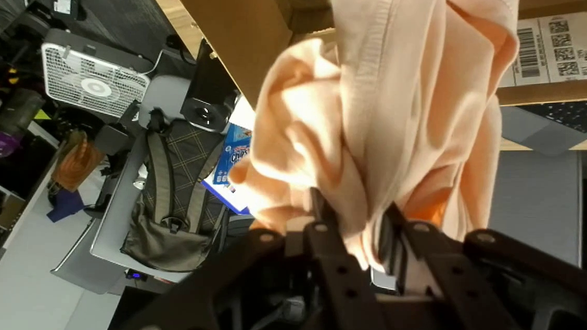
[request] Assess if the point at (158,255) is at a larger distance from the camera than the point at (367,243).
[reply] yes
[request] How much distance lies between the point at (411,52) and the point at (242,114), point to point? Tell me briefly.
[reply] The distance separating the point at (411,52) and the point at (242,114) is roughly 64.0cm.
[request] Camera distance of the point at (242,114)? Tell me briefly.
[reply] In camera coordinates, the point at (242,114) has a depth of 76.3cm.
